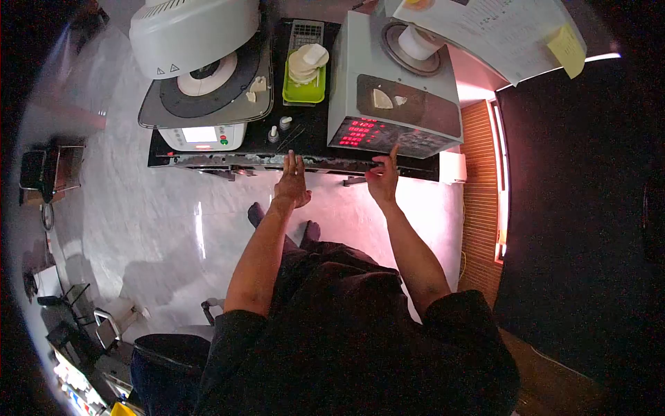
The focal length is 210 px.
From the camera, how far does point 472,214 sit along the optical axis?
58.22 inches

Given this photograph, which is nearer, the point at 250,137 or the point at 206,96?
the point at 206,96

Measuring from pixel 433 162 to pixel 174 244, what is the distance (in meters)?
1.504

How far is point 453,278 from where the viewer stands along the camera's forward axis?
1591 millimetres

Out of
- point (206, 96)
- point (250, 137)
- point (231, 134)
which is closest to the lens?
point (206, 96)

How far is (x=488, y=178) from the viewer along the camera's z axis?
1286mm

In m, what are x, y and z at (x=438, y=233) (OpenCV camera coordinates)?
(0.849, 0.149, 1.556)

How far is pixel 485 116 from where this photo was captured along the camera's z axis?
3.898 feet

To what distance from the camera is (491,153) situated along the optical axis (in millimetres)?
1213

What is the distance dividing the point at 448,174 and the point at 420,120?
1251mm

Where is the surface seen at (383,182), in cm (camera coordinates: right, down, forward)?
(12.6, -8.3, 51.7)

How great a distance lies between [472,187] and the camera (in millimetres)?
1474

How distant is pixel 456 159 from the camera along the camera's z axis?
1.444 meters

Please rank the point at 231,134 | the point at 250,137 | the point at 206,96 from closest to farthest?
the point at 206,96 < the point at 231,134 < the point at 250,137

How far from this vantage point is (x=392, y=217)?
19.52 inches

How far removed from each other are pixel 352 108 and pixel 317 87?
154mm

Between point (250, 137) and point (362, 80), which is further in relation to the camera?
point (250, 137)

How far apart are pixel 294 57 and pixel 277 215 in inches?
15.02

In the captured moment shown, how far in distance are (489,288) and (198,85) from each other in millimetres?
1912

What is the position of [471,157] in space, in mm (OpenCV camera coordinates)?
(1121, -468, 1415)

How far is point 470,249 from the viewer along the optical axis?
1.495 meters

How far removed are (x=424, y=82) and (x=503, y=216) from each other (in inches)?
53.60
